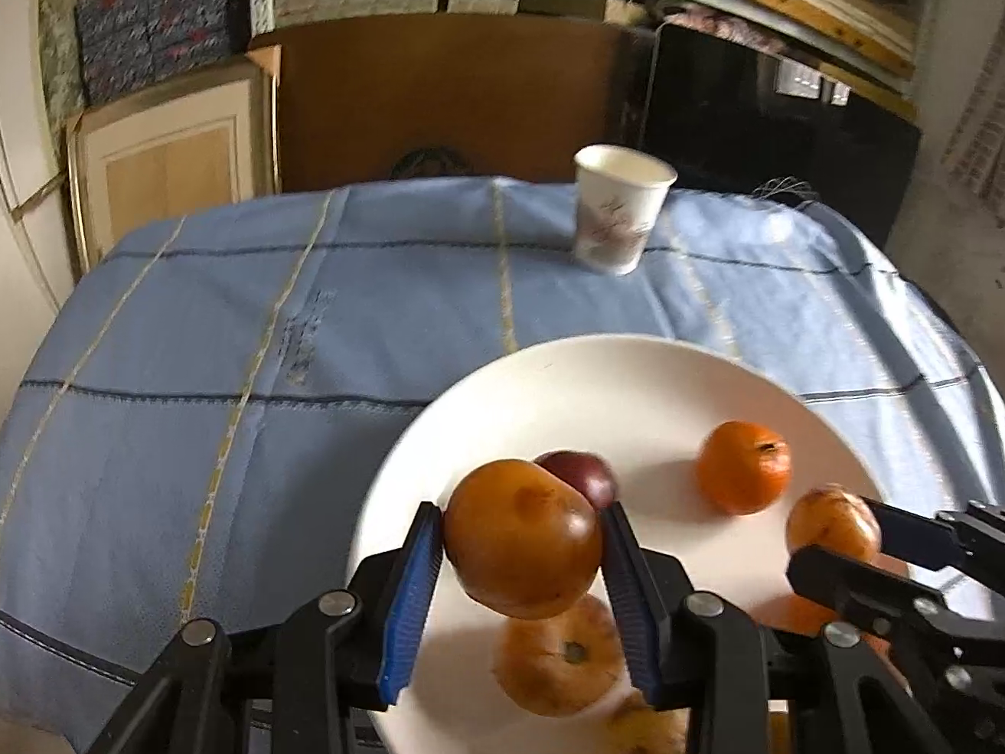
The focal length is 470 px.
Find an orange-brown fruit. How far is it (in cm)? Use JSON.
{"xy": [523, 539], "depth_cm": 10.4}
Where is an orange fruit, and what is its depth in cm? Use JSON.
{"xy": [745, 460], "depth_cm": 19.2}
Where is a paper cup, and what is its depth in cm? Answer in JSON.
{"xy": [621, 183], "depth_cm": 28.8}
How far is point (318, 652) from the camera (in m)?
0.06
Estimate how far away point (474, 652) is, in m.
0.16
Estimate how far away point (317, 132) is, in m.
0.91
